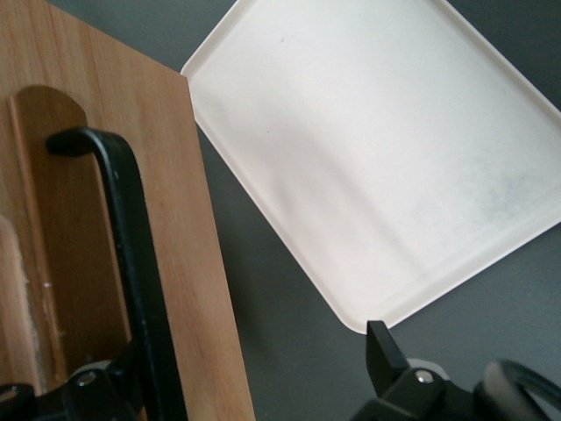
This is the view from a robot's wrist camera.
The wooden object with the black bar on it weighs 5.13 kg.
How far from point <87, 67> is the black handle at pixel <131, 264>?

11.2 cm

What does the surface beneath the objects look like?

It is a plain, dark grey, flat surface.

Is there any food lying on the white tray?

No, it's empty.

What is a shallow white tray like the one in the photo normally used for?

It is normally used for holding or carrying things.

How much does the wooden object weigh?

5.13 kg

